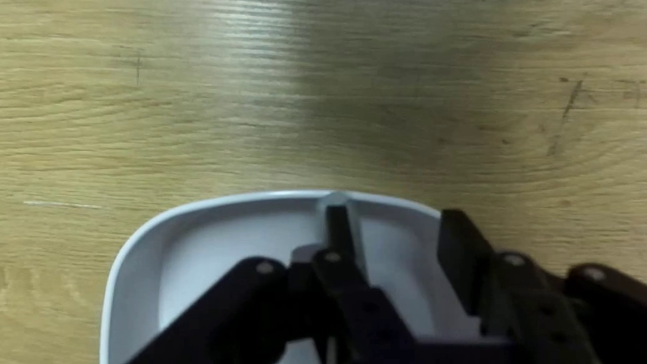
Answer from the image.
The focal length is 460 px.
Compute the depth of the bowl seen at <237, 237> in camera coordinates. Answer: I'd say 10.2 in.
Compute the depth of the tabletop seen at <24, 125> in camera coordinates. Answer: I'd say 9.9 in.
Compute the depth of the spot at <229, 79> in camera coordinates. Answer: I'd say 10.0 in.
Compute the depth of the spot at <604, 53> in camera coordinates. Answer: I'd say 10.3 in.
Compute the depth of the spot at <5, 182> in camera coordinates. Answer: I'd say 10.0 in.
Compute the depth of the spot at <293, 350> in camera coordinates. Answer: I'd say 10.4 in.
